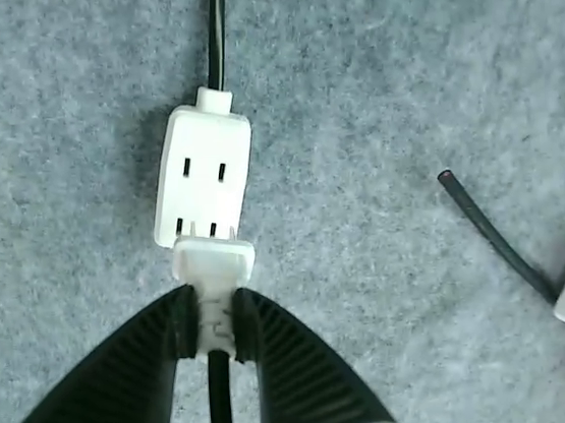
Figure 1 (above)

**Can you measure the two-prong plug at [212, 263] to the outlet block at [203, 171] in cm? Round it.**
around 5 centimeters

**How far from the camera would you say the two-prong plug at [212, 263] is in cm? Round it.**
around 13 centimeters

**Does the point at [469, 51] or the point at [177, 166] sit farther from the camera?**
the point at [469, 51]

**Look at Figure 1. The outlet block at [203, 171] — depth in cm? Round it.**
around 17 centimeters

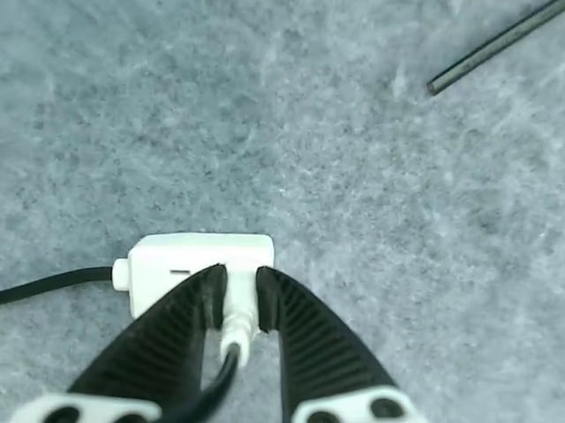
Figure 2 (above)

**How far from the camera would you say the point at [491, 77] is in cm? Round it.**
around 18 centimeters

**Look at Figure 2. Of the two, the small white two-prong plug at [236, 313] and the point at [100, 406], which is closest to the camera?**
the point at [100, 406]

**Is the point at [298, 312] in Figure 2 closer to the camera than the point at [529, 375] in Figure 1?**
yes

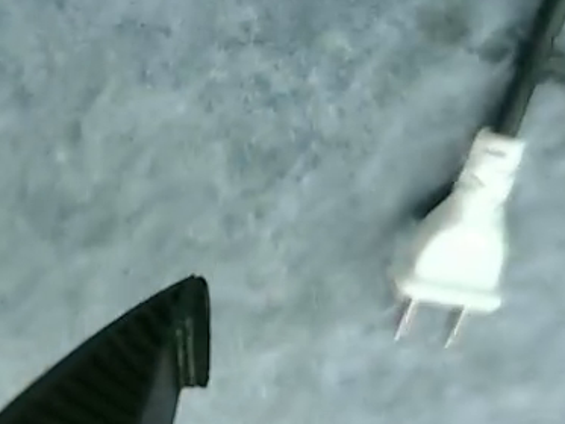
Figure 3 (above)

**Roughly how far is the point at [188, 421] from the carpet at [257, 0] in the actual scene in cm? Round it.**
around 13 centimeters

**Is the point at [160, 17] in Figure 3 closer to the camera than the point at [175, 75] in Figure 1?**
yes

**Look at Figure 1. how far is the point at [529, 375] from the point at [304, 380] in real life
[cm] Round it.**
around 23 centimeters

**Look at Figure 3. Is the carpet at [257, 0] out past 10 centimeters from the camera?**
yes

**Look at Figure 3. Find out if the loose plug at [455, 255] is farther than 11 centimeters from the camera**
yes

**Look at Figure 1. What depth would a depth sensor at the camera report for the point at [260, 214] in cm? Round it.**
around 20 centimeters

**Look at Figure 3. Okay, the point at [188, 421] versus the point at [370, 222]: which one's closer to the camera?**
the point at [370, 222]

